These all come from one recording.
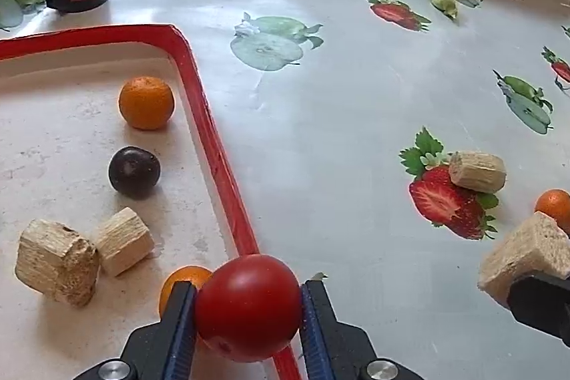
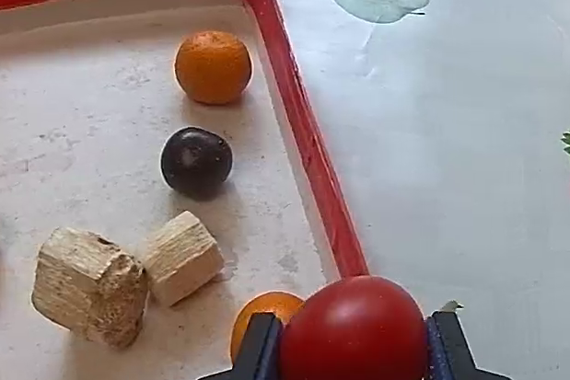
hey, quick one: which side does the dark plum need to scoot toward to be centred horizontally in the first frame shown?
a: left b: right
b
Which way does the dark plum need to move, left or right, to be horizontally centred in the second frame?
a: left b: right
b
